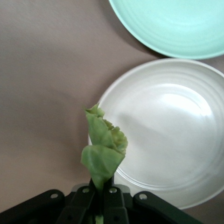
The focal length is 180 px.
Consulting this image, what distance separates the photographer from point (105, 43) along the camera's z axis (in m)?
0.220

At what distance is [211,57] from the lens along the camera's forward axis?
0.198 metres

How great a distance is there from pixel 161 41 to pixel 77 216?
0.188 meters

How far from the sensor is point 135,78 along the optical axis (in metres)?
0.208

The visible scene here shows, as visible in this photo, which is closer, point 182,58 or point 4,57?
point 182,58

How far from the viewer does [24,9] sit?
214 mm

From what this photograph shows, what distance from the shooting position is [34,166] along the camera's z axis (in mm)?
260

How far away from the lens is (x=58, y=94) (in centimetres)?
23.5

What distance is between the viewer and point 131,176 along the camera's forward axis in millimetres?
243

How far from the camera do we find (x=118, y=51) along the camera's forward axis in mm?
222

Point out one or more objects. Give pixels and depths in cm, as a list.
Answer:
- lettuce (102, 149): 12.5 cm

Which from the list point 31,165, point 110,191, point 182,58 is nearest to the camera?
point 110,191

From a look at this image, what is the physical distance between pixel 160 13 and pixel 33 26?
150mm

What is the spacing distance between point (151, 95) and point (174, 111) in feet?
0.120

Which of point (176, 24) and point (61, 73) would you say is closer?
point (176, 24)

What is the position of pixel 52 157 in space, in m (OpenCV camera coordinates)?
(-0.083, 0.064, 0.256)

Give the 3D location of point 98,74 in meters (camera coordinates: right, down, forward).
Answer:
(-0.017, -0.047, 0.228)

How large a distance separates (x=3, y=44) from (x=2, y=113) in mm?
88
